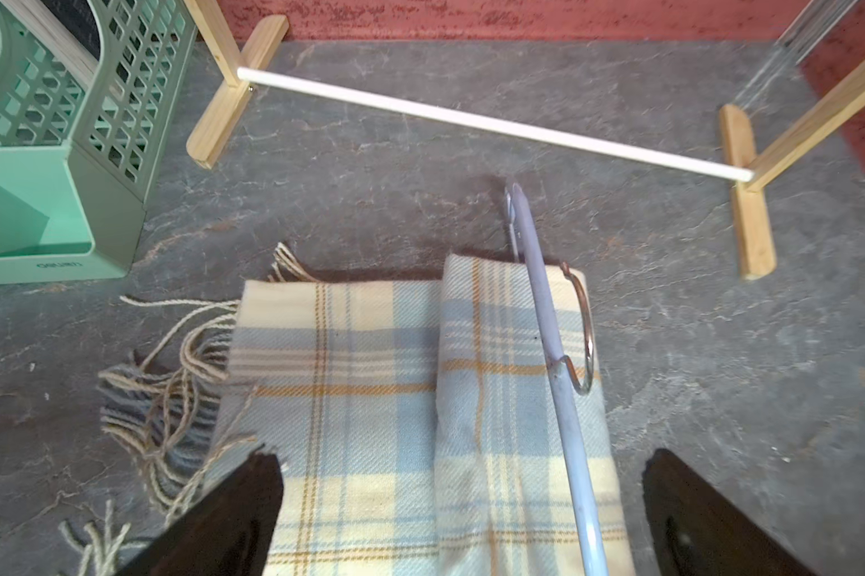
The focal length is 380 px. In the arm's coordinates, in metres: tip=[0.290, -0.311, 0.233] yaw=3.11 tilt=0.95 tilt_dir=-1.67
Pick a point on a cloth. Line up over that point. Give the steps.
Cloth: at (387, 382)
Spot straight below the gripper: (435, 464)
Error right in the image ~ -0.040 m
Error up in the image ~ 0.055 m
Image right, in the arm's axes = (cos(yaw), sin(yaw)) = (cos(3.11), sin(3.11)) = (-1.000, 0.032)
Image up, in the arm's axes = (-sin(yaw), cos(yaw)) = (-0.032, -1.000)
Move = error right * image right + error up * image up = -0.040 * (-1.000, 0.032) + 0.055 * (-0.032, -1.000) = (0.038, -0.056) m
New position = tip + move = (0.290, -0.311) + (0.038, -0.056) = (0.328, -0.367) m
Distance to move = sqrt(0.038**2 + (-0.056)**2) = 0.068 m
Already lined up (within 0.02 m)? 0.068 >= 0.02, so no
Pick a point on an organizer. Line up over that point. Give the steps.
Organizer: at (43, 152)
Spot straight below the gripper: (435, 464)
Error right in the image ~ -0.303 m
Error up in the image ~ 0.199 m
Image right, in the arm's axes = (cos(yaw), sin(yaw)) = (cos(3.11), sin(3.11)) = (-1.000, 0.032)
Image up, in the arm's axes = (-sin(yaw), cos(yaw)) = (-0.032, -1.000)
Move = error right * image right + error up * image up = -0.303 * (-1.000, 0.032) + 0.199 * (-0.032, -1.000) = (0.297, -0.209) m
New position = tip + move = (0.290, -0.311) + (0.297, -0.209) = (0.587, -0.520) m
Distance to move = sqrt(0.297**2 + (-0.209)**2) = 0.363 m
Already lined up (within 0.02 m)? 0.363 >= 0.02, so no
